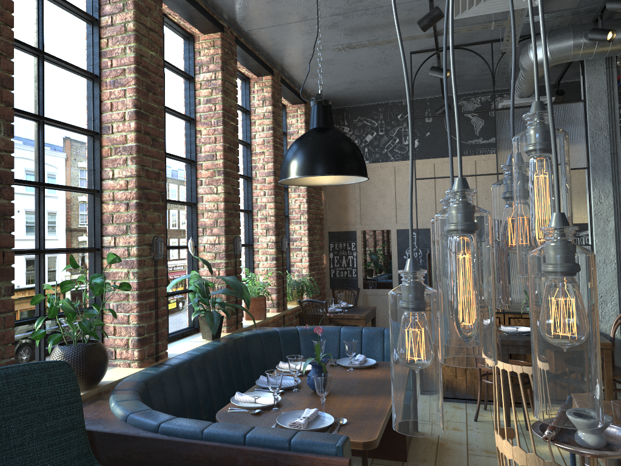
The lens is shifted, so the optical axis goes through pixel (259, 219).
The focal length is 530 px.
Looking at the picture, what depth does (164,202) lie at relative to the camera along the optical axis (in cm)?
334

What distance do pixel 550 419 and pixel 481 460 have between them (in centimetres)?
346

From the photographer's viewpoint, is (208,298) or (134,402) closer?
(134,402)

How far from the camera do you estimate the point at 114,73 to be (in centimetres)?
315

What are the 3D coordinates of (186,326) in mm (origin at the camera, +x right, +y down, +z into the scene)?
(-566, 833, 4141)

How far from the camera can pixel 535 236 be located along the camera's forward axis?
79 cm

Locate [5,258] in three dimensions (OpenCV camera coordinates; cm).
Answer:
(-103, 16, 216)

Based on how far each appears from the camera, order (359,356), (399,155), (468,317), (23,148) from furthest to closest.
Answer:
(399,155) → (359,356) → (23,148) → (468,317)

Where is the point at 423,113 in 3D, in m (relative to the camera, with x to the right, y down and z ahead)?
(2.09, -1.35, 6.83)

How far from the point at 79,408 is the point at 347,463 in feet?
3.29

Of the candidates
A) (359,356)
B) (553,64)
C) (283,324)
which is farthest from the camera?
(283,324)

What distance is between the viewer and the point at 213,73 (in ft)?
14.0

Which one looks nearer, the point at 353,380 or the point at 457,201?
the point at 457,201

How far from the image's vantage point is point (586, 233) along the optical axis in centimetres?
613

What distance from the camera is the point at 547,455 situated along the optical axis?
3670 millimetres

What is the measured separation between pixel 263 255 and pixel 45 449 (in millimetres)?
3626

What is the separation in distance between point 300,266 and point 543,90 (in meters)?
3.56

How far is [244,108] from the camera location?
5.35m

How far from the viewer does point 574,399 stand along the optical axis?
65cm

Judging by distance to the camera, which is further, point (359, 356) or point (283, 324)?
point (283, 324)

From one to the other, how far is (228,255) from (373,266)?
3.27 meters

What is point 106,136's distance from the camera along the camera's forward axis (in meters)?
3.17

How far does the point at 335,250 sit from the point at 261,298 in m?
2.54
